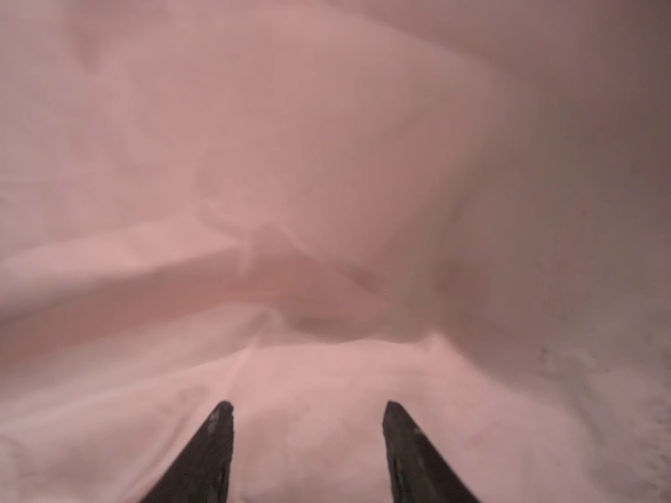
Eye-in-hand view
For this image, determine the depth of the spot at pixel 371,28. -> About 10.2 centimeters.
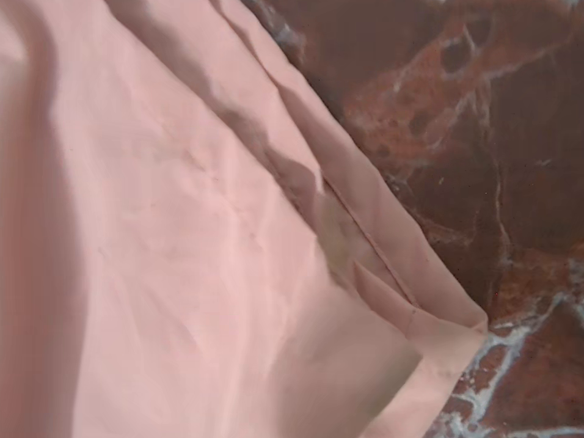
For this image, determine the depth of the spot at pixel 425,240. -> About 14.4 centimeters.
